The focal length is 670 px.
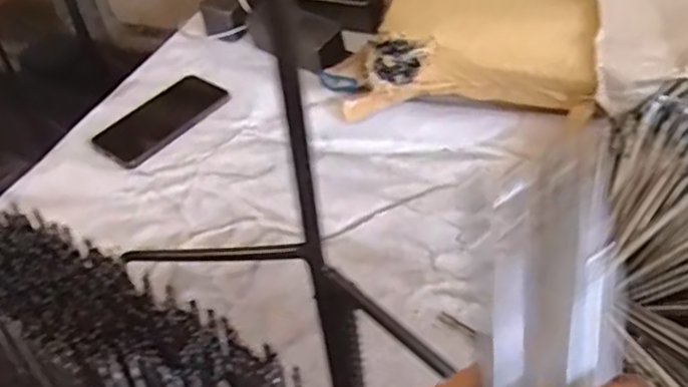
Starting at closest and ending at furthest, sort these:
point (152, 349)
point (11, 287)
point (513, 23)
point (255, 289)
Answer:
point (152, 349) < point (11, 287) < point (255, 289) < point (513, 23)

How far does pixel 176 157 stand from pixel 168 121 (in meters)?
0.067

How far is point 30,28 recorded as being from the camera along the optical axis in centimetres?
164.7

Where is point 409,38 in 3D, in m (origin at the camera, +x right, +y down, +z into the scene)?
(0.069, -0.162, 0.705)

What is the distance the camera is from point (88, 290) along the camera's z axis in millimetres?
427

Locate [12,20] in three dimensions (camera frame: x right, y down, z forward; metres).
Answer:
(-0.791, -0.413, 1.607)

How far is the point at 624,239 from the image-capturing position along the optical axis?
573 mm

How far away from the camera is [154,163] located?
2.460ft

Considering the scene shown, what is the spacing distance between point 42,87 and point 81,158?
773 mm

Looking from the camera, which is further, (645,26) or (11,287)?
(645,26)

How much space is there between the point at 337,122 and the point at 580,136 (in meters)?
0.265

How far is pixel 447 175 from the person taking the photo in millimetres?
732

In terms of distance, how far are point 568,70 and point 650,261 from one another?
0.214 m

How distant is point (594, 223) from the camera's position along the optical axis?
60.3 centimetres

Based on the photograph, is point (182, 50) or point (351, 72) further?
point (182, 50)

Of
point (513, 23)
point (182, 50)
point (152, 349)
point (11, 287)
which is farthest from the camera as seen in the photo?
point (182, 50)

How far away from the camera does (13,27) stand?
5.301 feet

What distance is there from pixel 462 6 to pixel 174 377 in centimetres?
50.8

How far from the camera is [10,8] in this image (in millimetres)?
1617

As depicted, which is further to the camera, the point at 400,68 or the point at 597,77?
the point at 400,68

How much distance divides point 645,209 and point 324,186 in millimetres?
304

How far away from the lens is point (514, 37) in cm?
68.7

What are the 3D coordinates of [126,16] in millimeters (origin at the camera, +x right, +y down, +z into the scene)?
(-494, -402, 1532)
